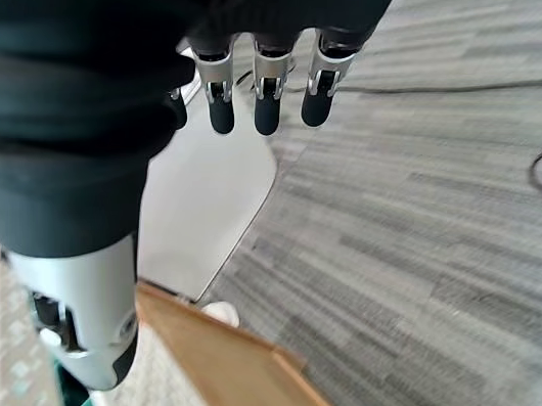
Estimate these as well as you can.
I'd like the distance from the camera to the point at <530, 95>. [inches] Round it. 23 inches
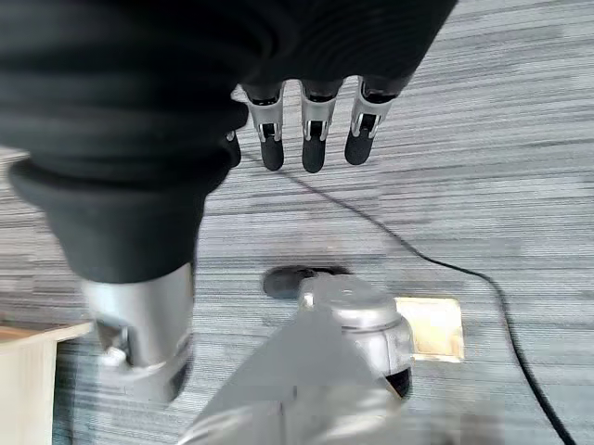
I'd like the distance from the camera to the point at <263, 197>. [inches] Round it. 23 inches
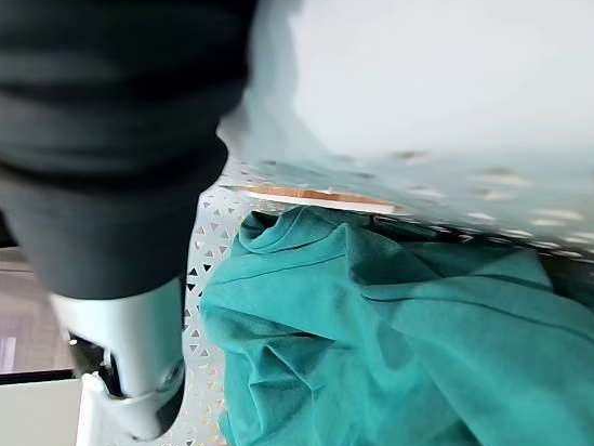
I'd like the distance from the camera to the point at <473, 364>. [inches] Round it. 4 inches
